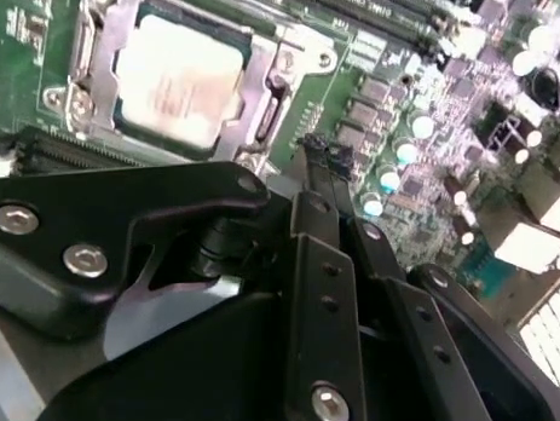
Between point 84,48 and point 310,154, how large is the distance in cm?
9.6

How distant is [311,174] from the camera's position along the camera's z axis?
13.9 cm

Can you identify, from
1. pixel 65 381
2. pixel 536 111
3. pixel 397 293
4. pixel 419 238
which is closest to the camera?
pixel 65 381

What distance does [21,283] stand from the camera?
0.217ft

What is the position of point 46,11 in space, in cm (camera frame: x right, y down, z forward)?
(-8.6, -7.3, 17.4)

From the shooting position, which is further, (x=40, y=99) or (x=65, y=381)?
(x=40, y=99)

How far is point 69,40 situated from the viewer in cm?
18.0

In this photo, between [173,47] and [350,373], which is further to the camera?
[173,47]

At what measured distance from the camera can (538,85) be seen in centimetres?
17.2

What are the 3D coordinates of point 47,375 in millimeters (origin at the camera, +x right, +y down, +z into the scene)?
(-32, 22, 65)

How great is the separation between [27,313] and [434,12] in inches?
6.14

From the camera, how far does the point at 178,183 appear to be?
0.326 feet

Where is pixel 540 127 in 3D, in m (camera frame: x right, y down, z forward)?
(0.103, -0.033, 0.189)

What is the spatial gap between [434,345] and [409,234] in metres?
0.140

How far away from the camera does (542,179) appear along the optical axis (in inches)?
7.36

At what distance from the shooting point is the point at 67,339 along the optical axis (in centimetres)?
7.1

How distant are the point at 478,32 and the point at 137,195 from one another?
12.5 centimetres

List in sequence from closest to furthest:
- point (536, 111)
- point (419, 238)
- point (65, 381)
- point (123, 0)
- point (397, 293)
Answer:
point (65, 381) → point (397, 293) → point (123, 0) → point (536, 111) → point (419, 238)

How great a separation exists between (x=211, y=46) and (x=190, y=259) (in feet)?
0.309

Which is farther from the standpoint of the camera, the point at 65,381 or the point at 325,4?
the point at 325,4

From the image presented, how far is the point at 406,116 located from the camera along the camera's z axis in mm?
190

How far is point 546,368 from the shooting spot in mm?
180

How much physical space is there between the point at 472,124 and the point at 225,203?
0.129m
